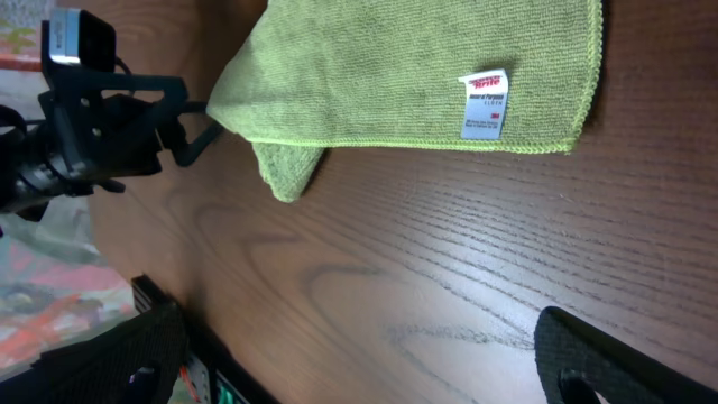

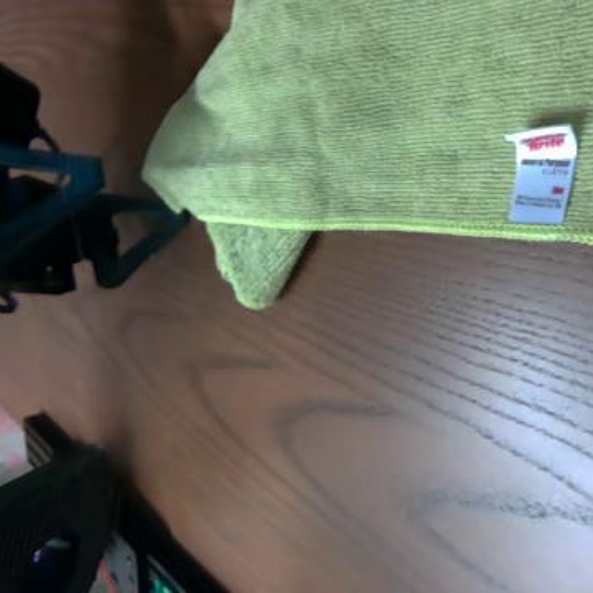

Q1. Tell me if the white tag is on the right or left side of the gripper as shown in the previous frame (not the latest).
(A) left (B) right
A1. (B)

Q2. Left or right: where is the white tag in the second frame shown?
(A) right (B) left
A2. (A)

